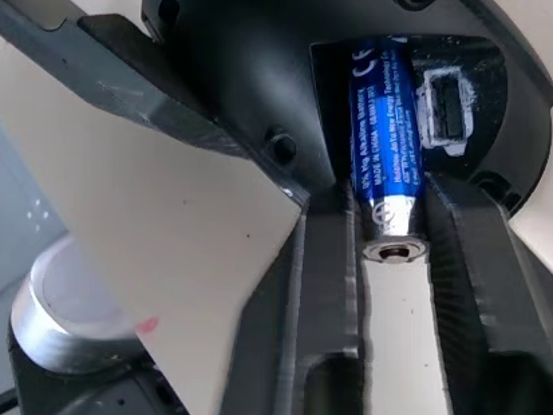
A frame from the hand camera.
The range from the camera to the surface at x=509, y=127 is 0.100m.
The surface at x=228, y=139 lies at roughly 0.124m from the camera.
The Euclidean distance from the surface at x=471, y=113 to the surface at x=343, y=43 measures 0.030m.
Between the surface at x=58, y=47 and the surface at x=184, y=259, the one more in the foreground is the surface at x=58, y=47.
